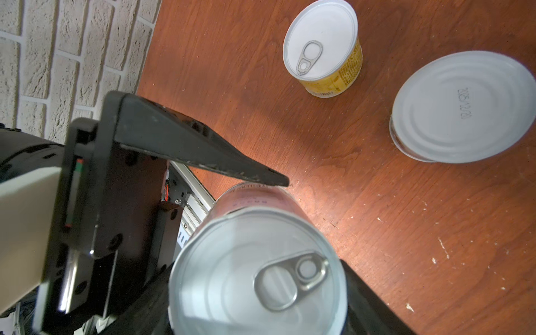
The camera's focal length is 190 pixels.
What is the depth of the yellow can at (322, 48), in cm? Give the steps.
True span ≈ 7.5 cm
Opposite edges: (283, 55), (359, 43)
Span in pixels = √((359 − 283)² + (55 − 43)²) = 77 px
Depth = focal length × true span ÷ span in pixels = 190 × 7.5 ÷ 77 = 18.5 cm
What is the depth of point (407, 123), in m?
0.153
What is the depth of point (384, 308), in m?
0.063
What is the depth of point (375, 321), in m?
0.061
